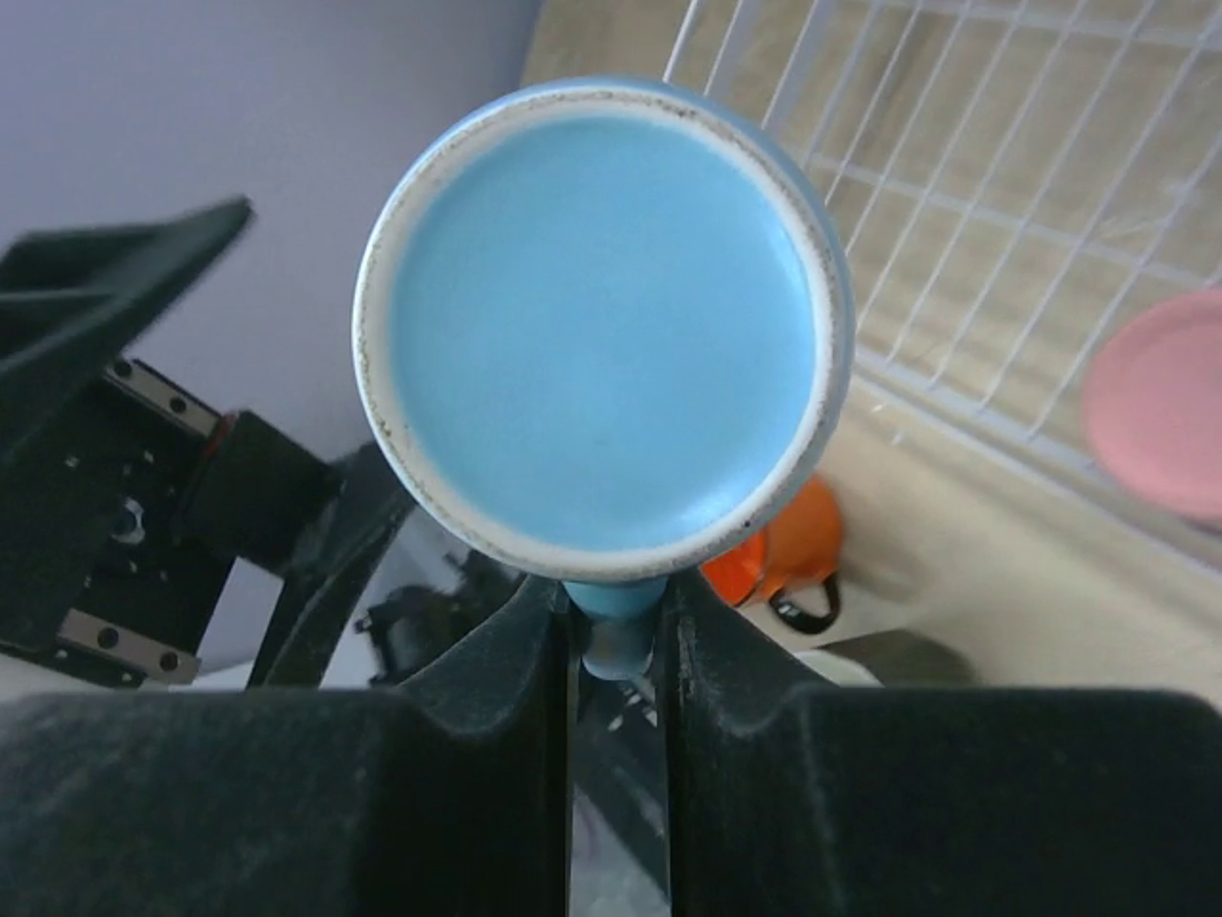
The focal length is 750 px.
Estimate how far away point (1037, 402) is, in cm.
37.8
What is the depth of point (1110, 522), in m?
0.355
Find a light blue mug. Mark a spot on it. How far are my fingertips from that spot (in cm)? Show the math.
Where the fingertips would meet: at (617, 548), depth ≈ 15.0 cm
Light blue mug: at (604, 306), depth ≈ 8.6 cm
Forward = object depth - fingertip depth = 8.6 - 15.0 = -6.4 cm
Right of the fingertips ≈ -0.1 cm
Down from the fingertips ≈ -3.4 cm
Distance = sqrt(forward^2 + right^2 + down^2) = sqrt((-6.4)^2 + (-0.1)^2 + (-3.4)^2) = 7.2 cm
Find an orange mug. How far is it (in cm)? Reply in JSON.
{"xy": [791, 554], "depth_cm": 41.3}
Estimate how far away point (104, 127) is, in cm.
55.3
